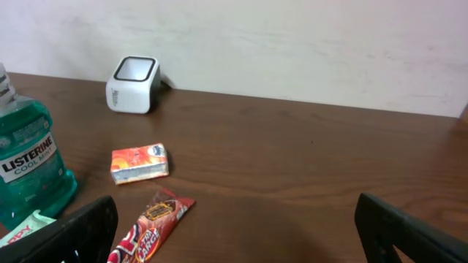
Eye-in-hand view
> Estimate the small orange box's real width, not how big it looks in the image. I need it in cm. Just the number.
4.9
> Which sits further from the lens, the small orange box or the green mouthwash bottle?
small orange box
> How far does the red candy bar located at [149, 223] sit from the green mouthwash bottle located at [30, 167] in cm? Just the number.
12.8
